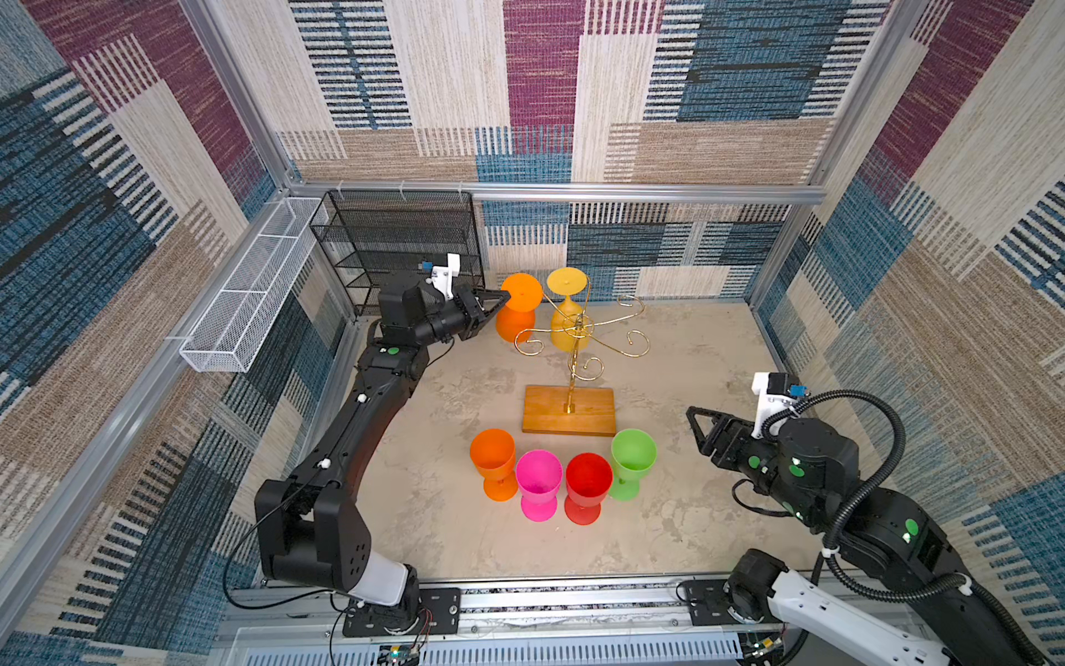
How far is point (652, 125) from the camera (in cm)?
88.2
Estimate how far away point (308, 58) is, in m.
0.768
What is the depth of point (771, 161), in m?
0.952
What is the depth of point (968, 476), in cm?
65.5
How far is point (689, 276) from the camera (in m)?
1.221
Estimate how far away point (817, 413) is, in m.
1.019
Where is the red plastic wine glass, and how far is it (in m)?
(589, 475), 0.780 m
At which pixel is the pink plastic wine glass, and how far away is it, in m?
(539, 472), 0.817 m
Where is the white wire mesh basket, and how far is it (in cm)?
(228, 337), 71.3 cm
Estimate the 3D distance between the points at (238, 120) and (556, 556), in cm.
104.9
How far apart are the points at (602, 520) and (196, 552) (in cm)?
71.6
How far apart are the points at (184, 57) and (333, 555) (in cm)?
82.1
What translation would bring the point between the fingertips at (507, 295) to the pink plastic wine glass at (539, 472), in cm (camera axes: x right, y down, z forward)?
5.8, 33.5, 6.8
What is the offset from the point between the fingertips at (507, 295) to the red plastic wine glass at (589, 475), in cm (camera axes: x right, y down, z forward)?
14.9, 33.0, 3.1
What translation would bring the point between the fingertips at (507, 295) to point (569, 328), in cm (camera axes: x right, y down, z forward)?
11.0, 5.9, 0.4
